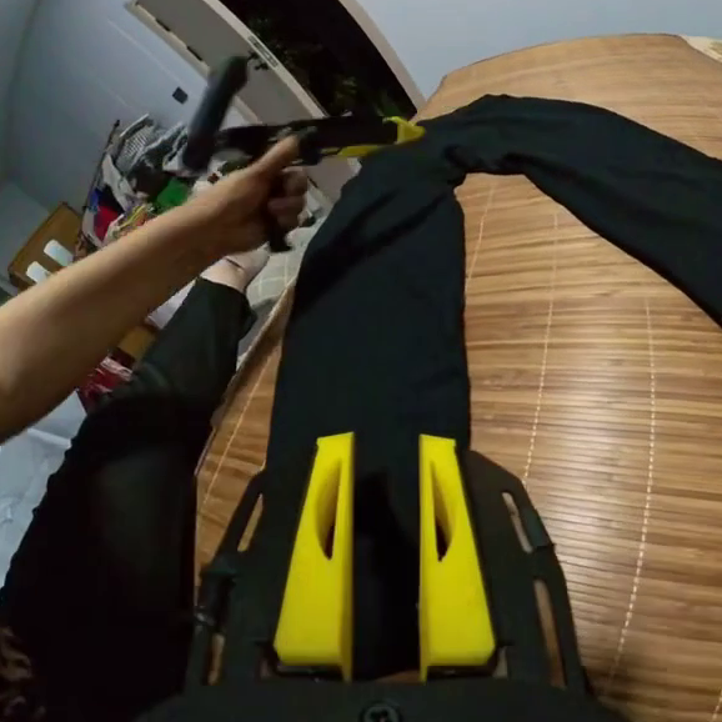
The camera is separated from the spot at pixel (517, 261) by 316 mm.
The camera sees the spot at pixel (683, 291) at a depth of 198 mm.
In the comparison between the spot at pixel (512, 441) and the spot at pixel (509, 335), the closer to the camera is the spot at pixel (512, 441).
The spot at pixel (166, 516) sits 347 mm from the camera.
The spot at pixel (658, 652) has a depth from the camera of 87 mm.
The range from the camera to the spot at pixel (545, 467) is 189 mm.
